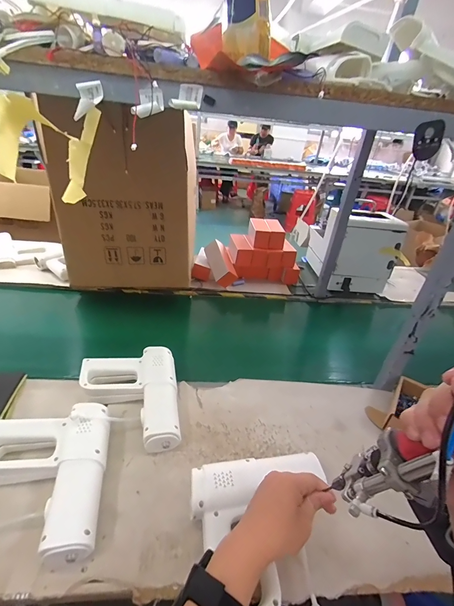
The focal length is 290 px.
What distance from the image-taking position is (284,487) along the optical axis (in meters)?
0.336

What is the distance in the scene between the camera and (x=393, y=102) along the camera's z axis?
0.423 meters

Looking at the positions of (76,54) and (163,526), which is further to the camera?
(163,526)

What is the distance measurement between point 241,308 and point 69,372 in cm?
69.7

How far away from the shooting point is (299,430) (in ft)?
1.923

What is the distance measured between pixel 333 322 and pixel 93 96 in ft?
3.647

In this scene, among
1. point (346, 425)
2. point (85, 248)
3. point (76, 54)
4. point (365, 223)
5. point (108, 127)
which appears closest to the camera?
point (76, 54)

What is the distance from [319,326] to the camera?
1.262m

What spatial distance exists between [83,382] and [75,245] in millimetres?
450

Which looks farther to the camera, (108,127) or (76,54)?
(108,127)

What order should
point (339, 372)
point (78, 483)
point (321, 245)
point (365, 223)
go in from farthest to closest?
point (339, 372), point (321, 245), point (365, 223), point (78, 483)

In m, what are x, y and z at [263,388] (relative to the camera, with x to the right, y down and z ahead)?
(0.082, 0.192, 0.657)

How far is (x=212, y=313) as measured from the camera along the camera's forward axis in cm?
125.6

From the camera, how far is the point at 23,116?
14.10 inches

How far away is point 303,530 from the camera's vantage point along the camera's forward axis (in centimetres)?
31.9

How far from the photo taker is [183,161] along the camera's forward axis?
2.547 ft

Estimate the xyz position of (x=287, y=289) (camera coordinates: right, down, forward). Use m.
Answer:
(0.227, -0.050, 1.097)

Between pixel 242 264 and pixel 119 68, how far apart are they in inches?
30.55

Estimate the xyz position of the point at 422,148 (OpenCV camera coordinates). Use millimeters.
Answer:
(301, -239, 452)

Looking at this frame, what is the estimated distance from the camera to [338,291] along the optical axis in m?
1.113

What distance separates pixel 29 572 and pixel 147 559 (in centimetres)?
15.2

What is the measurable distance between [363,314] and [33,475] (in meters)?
1.134
